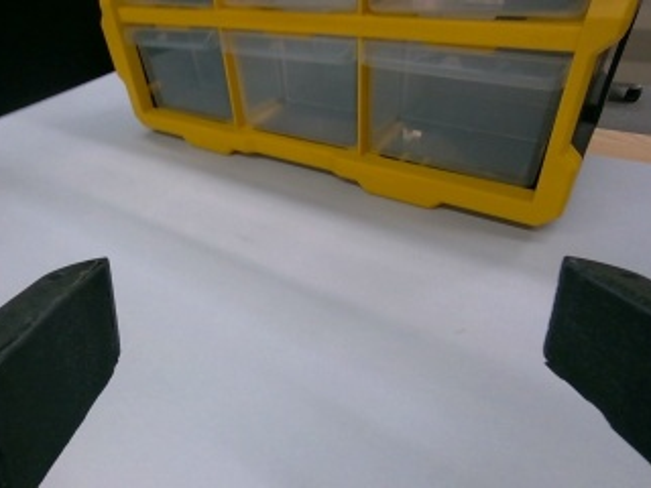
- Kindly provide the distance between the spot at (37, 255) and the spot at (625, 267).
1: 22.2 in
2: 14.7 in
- 2
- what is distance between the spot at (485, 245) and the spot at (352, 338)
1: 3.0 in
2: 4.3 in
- 2
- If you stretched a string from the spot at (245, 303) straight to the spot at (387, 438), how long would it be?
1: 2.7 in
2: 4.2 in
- 2
